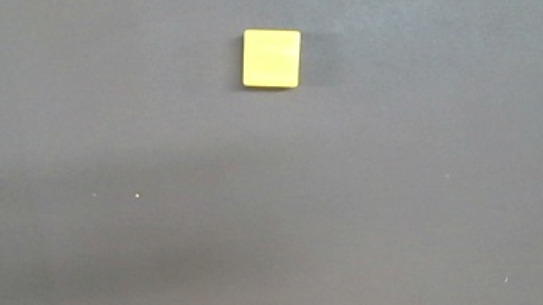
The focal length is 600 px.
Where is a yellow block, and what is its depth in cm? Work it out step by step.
Pixel: (270, 51)
Edge pixels: (271, 30), (271, 87)
Apparent size = 87 - 30 = 57 px
Actual size ~ 5.0 cm
Distance from the camera = focal length * actual size / apparent size = 600 * 5.0 / 57 = 52.6 cm
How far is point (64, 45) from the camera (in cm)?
58.2
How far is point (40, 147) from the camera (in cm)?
60.4
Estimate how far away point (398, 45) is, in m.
0.569
